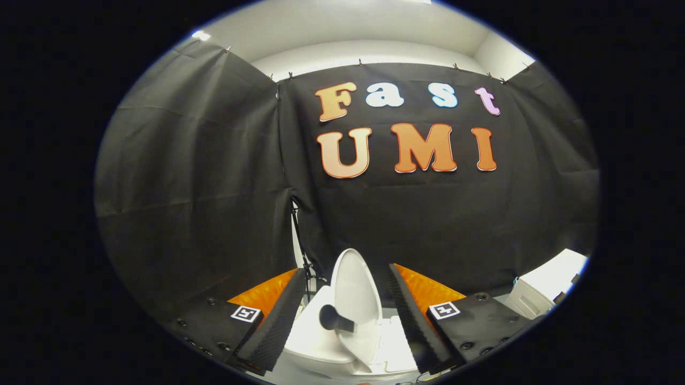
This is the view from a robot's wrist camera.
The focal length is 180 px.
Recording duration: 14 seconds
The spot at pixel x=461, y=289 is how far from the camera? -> 1.021 m from the camera.
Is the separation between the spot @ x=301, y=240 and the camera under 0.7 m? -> Nope
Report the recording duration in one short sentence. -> The recording duration is 14 seconds.
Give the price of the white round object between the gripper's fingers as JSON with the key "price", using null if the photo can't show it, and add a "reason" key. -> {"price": null, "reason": "The photo can't show what the object cost."}
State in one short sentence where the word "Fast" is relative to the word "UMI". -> The word "Fast" is above the word "UMI".
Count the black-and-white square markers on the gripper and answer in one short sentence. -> There are two black-and-white square markers on the gripper.
